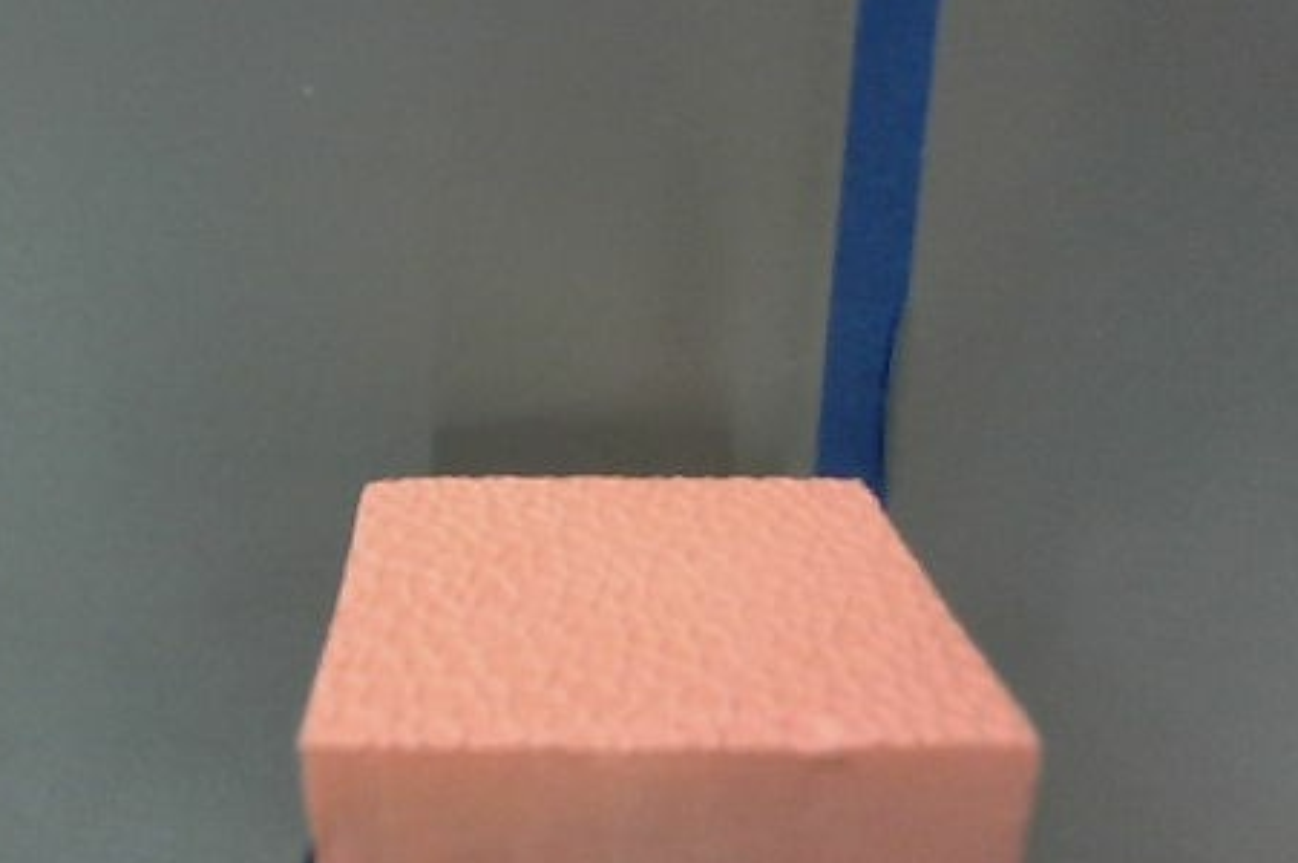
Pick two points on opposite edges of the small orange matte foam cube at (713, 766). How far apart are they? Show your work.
True span ≈ 5.9 cm
Opposite edges: (303, 766), (1037, 766)
Apparent span = 1037 - 303 = 734 px
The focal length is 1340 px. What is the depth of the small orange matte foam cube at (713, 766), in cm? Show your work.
Distance = focal length * true span / apparent span = 1340 * 5.9 / 734 = 10.8 cm
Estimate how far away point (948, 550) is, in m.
0.178
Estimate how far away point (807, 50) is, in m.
0.165
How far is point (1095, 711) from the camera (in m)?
0.182
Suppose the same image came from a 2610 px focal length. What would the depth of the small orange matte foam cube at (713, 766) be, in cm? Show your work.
Distance = focal length * true span / apparent span = 2610 * 5.9 / 734 = 21.0 cm
